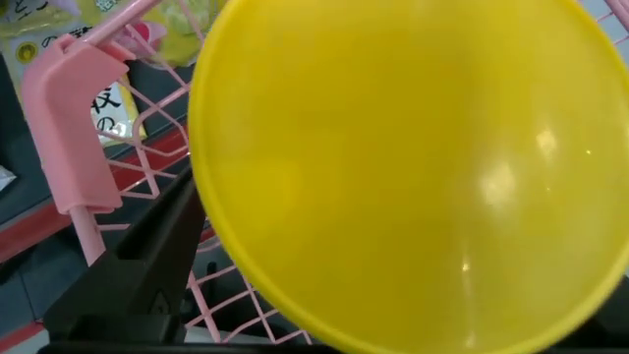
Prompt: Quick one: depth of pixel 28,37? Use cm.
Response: 37.9 cm.

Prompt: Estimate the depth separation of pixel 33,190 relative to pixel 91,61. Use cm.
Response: Depth difference is 22.6 cm.

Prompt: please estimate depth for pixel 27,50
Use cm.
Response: It's about 37.6 cm away.

